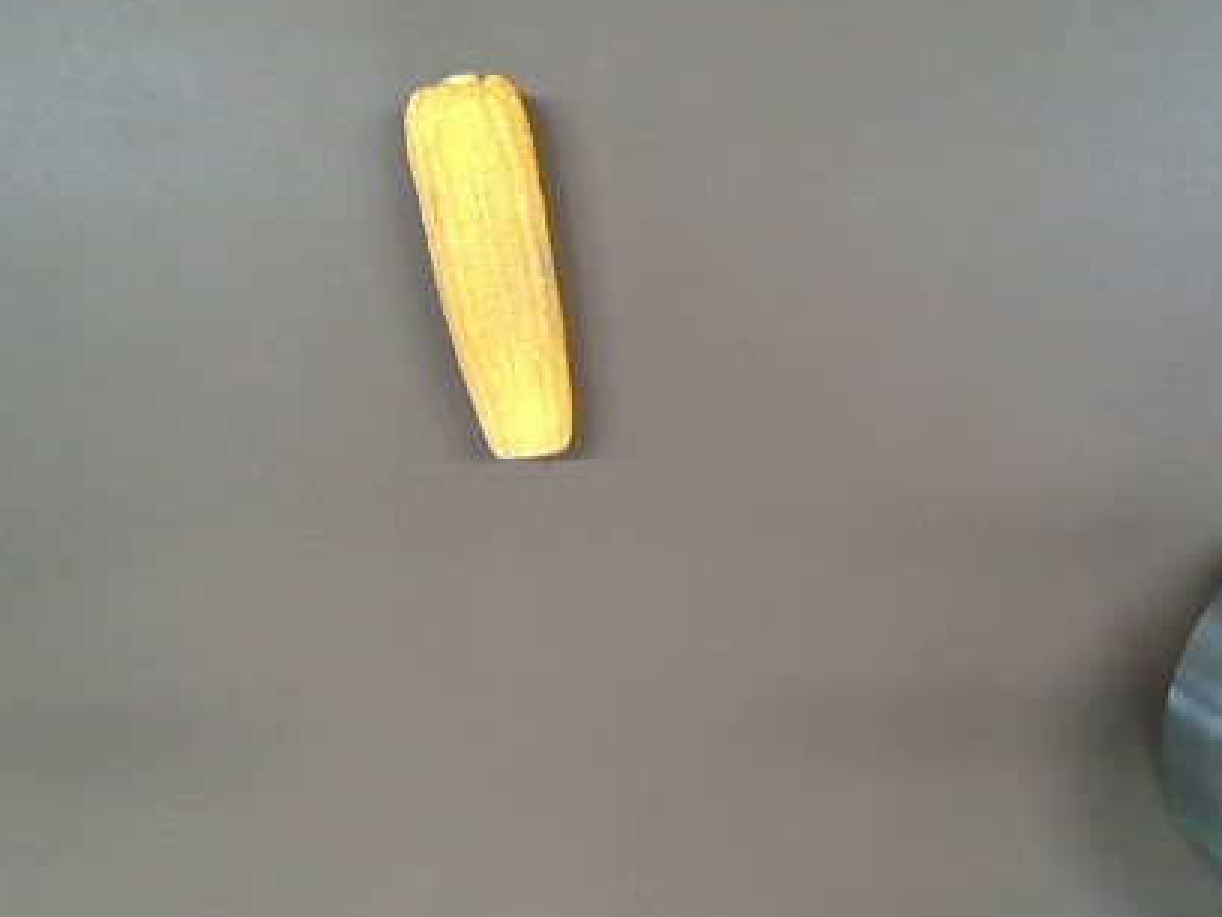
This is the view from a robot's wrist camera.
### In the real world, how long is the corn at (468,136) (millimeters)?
154 millimeters

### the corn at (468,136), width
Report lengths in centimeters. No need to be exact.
5 centimeters

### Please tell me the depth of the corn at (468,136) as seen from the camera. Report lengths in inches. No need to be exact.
18 inches

